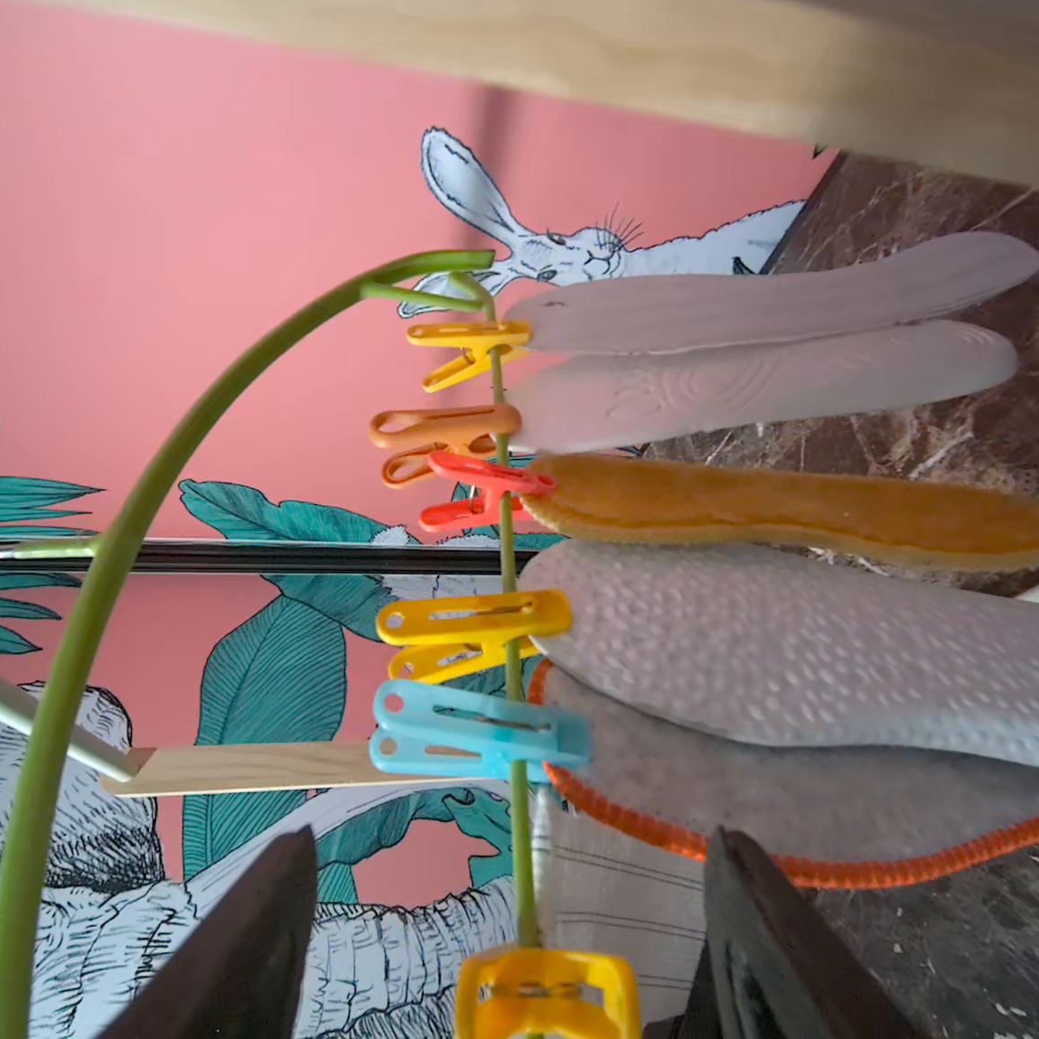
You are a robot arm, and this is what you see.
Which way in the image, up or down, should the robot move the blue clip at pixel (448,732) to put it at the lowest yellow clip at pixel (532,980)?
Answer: down
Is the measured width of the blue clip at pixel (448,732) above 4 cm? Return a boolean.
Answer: False
